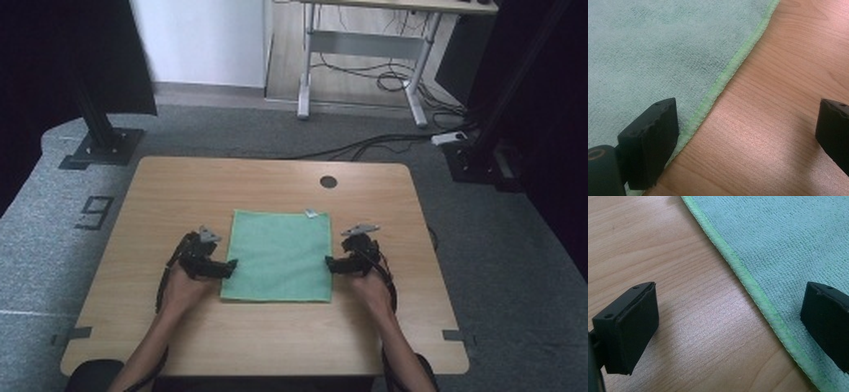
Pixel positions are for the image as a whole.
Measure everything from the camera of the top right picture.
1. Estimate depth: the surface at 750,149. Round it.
approximately 10 cm
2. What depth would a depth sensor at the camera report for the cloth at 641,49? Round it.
approximately 12 cm
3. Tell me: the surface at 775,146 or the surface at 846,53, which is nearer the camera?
the surface at 775,146
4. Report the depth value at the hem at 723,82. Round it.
approximately 10 cm
